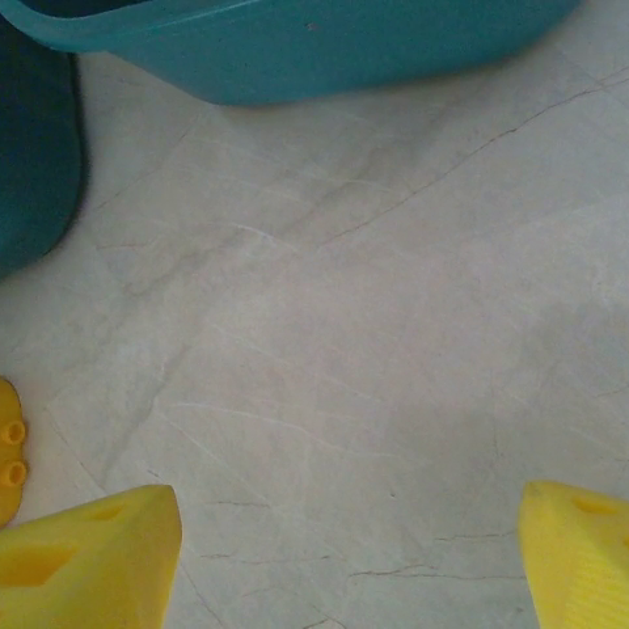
[request] After going 11 cm forward, am I still short of the dark teal plastic tub at pixel column 229, row 51?
[reply] no
[request] Compute the up-down displacement of the dark teal plastic tub at pixel column 229, row 51 from the gripper's pointing axis in the gripper frame.
[reply] up 7.5 cm
[request] Is the gripper more to the left than the dark teal plastic tub at pixel column 229, row 51 is?
[reply] no
